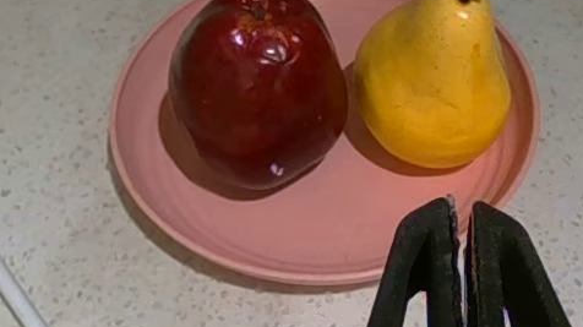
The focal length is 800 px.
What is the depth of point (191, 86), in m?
0.31
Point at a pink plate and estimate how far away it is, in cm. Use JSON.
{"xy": [304, 235], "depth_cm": 35.5}
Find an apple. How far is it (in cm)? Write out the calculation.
Location: (260, 101)
Edge pixels: (208, 3), (310, 167)
Size in pixels = √((310 − 208)² + (167 − 3)²) = 193 px
Physical size ≈ 7.7 cm
Distance from the camera = focal length × physical size / size in pixels = 800 × 7.7 / 193 = 31.9 cm
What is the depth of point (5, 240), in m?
0.36
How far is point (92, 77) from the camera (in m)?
0.41
